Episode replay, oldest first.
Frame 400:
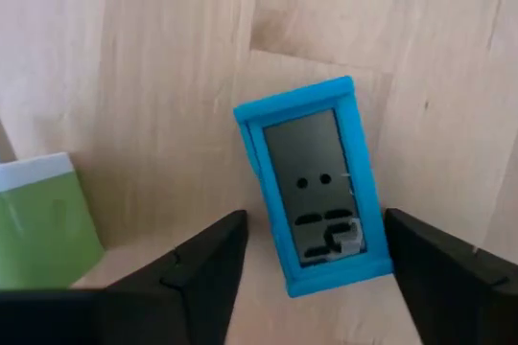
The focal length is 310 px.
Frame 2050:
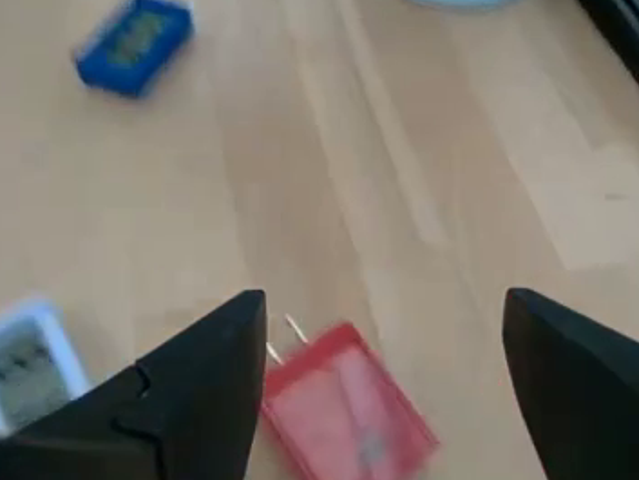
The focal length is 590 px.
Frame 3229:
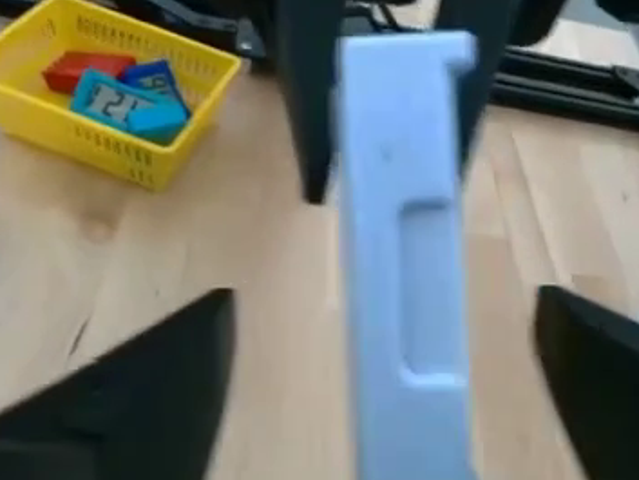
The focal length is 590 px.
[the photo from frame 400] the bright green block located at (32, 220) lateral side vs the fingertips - left
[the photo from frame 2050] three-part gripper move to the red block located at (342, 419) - 0.9 cm to the left, then 8.0 cm down, then 6.8 cm forward
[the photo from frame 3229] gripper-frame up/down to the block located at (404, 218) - 2.9 cm up
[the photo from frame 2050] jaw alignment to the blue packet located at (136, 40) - 11.6 cm to the left, then 3.4 cm up
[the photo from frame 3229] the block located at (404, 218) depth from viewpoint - 7.4 cm
